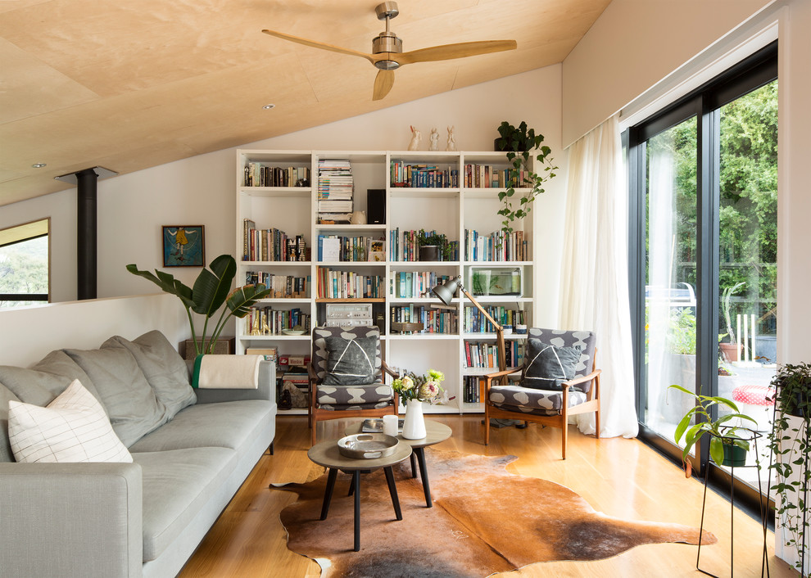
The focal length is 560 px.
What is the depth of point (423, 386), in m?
3.266
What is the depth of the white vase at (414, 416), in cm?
323.6
